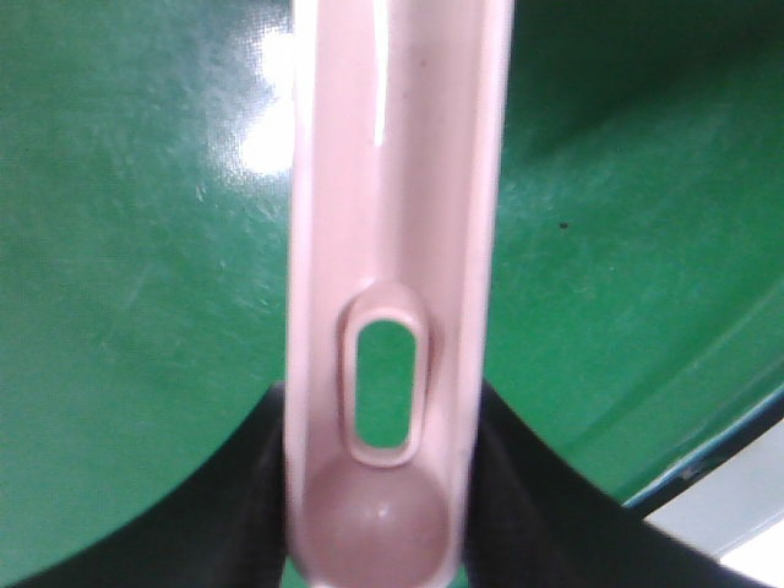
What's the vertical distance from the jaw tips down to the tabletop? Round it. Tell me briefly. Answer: I'd estimate 10 cm.
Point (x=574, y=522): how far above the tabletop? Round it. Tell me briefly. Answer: It's 13 cm up.
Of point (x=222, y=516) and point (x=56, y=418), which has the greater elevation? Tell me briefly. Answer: It's point (x=222, y=516).
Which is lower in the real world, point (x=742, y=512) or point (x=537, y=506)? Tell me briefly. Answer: Point (x=742, y=512) is lower.
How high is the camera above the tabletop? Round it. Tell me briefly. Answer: It's 18 cm up.
